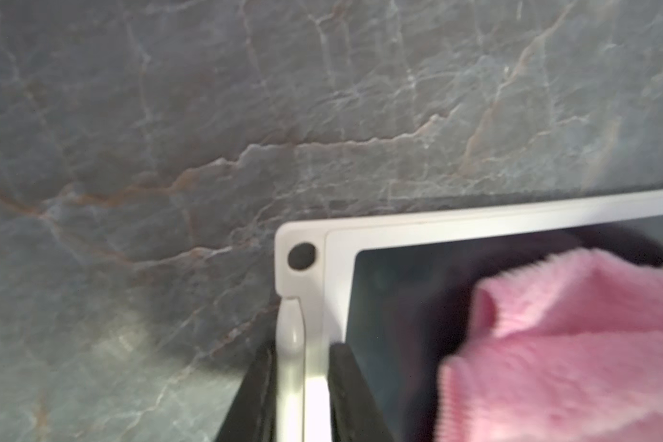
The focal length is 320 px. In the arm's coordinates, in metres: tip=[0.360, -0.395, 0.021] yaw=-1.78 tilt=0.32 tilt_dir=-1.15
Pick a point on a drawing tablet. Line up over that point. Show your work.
Drawing tablet: pixel (336, 290)
Where the gripper would land: (292, 362)
Offset right in the image ≈ 0.012 m
Offset up in the image ≈ 0.023 m
Image right, in the arm's axes = (cos(yaw), sin(yaw)) = (cos(-1.78), sin(-1.78)) = (-0.208, -0.978)
Image up, in the arm's axes = (-sin(yaw), cos(yaw)) = (0.978, -0.208)
Move = offset right * image right + offset up * image up = 0.012 * (-0.208, -0.978) + 0.023 * (0.978, -0.208) = (0.020, -0.017) m
Target = tip + move = (0.360, -0.395) + (0.020, -0.017) = (0.380, -0.412) m
Distance to move = sqrt(0.020^2 + (-0.017)^2) = 0.026 m
Lined up already (within 0.02 m)? 0.026 >= 0.02, so no
